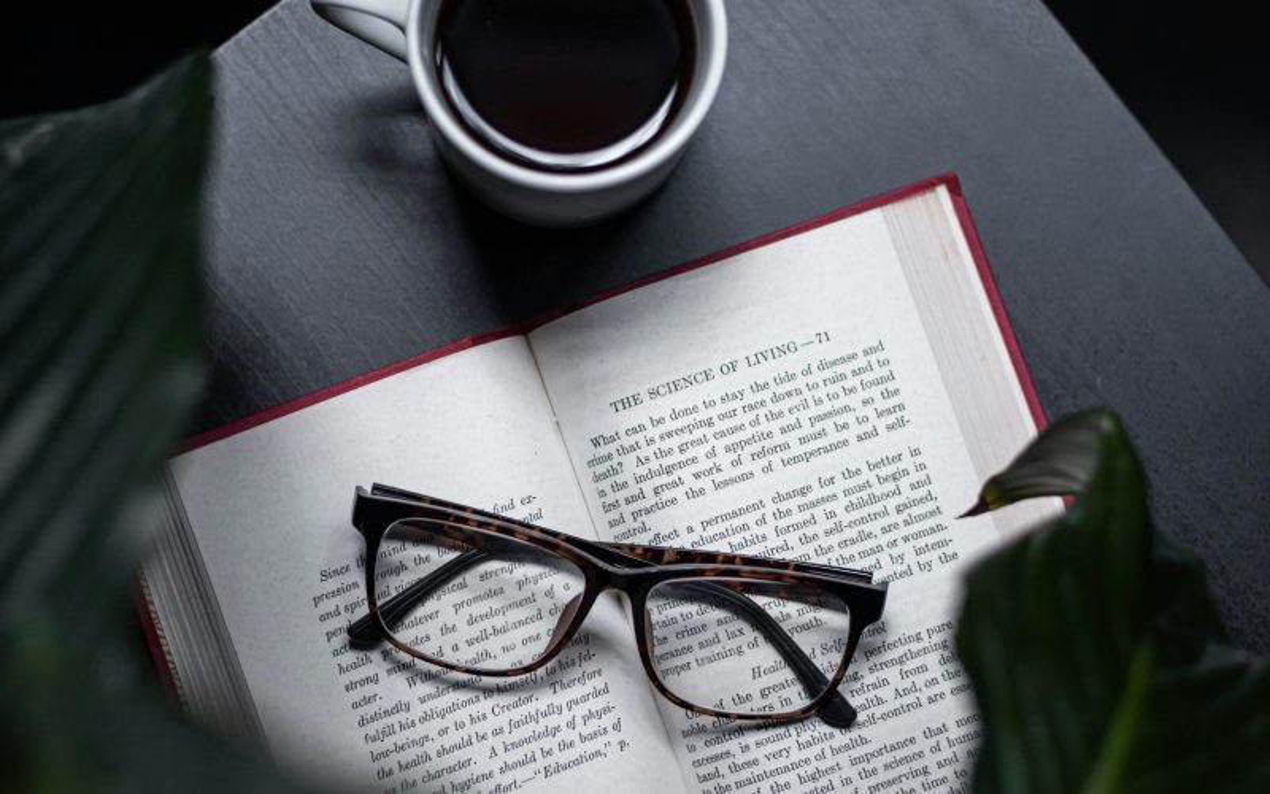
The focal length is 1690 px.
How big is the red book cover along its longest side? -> around 0.241m
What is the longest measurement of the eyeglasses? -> around 0.130m
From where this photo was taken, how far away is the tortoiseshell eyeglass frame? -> around 0.440m
